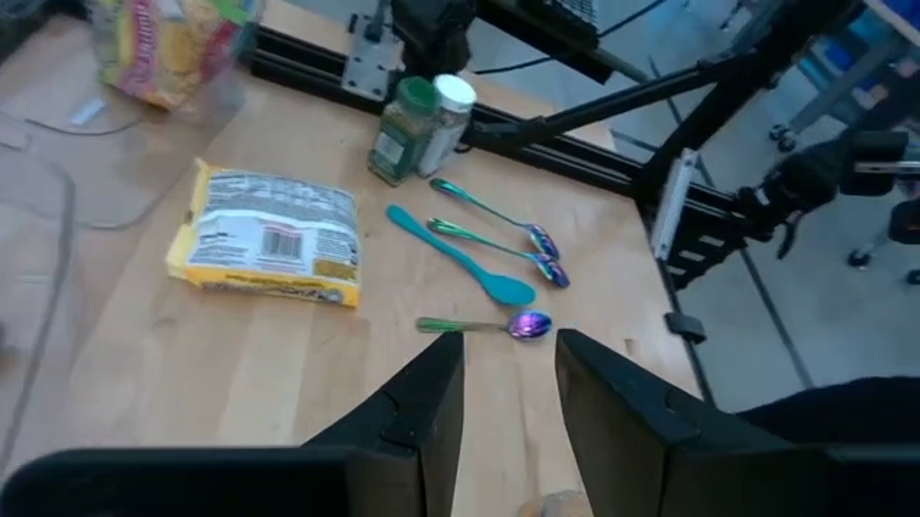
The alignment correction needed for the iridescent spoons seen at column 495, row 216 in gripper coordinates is 1.0 inches to the right and 3.1 inches down.
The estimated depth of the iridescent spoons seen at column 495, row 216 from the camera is 21.5 inches.
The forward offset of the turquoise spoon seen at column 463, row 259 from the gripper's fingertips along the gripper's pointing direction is 14.0 inches.
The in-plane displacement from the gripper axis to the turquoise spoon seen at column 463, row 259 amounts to 0.5 inches to the left and 4.1 inches down.
